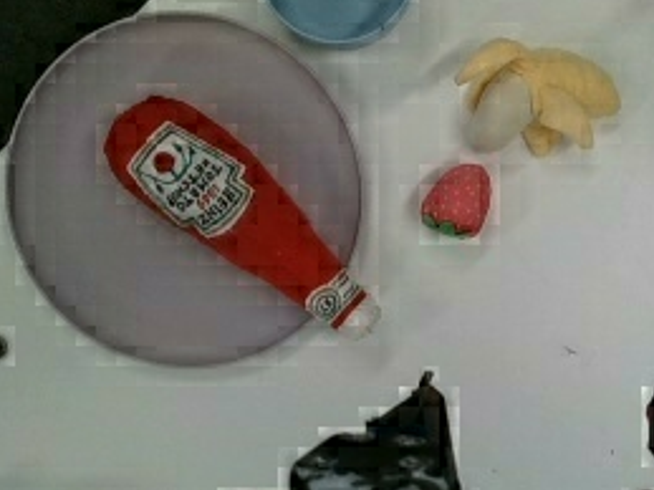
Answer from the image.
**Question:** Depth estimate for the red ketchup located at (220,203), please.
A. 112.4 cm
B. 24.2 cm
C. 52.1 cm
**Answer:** C. 52.1 cm

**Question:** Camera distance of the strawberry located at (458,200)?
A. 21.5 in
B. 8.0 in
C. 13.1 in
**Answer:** A. 21.5 in

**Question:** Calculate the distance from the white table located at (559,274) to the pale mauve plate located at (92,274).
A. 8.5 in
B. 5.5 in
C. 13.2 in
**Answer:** C. 13.2 in

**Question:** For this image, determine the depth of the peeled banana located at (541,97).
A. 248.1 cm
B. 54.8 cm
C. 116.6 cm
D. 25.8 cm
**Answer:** B. 54.8 cm

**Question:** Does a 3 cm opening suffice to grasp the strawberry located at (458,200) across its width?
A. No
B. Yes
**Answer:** A. No

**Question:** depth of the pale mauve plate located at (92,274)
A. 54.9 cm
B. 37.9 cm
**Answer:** A. 54.9 cm

